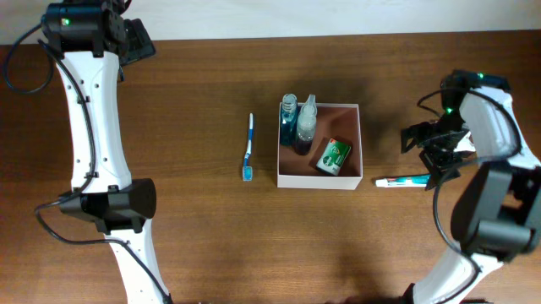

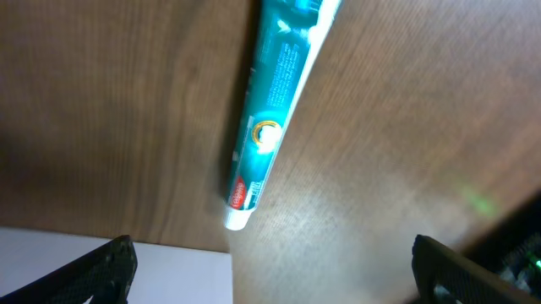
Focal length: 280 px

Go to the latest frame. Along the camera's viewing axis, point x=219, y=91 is 5.6 inches out.
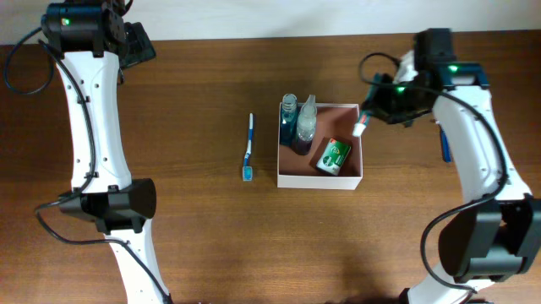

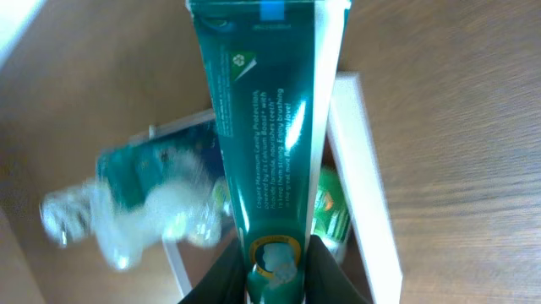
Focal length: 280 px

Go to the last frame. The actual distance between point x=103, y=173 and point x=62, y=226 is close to 1.7 inches.
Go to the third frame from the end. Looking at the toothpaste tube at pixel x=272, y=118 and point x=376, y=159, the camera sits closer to the toothpaste tube at pixel x=272, y=118.
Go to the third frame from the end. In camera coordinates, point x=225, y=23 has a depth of 4.9 inches.
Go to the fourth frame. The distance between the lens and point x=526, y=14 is 6.8 inches.
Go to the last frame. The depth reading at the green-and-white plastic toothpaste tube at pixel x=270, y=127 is 2.3 inches.
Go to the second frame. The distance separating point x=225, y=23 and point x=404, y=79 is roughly 4.0 inches.
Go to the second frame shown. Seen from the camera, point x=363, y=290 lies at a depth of 12.2 inches.
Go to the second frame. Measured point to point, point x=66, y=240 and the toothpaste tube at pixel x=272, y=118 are 6.8 inches apart.
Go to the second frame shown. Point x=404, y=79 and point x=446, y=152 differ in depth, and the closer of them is point x=404, y=79.
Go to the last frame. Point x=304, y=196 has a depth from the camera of 2.6 inches.
